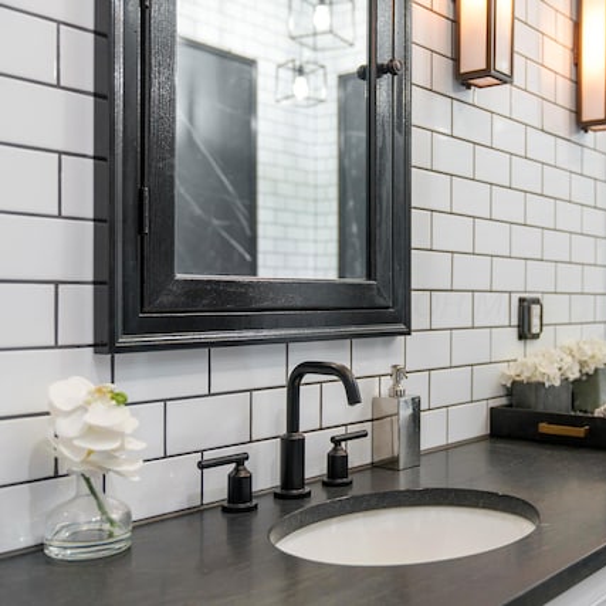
max dimension of the small bottle on counter at <396, 426> = 0.5 feet
the clear glass vase grasp width = 0.3 feet
closer to viewer the small bottle on counter at <396, 426> vs the clear glass vase = the clear glass vase
d(the white undermount sink at <403, 528>, the clear glass vase at <88, 522>) = 1.6 feet
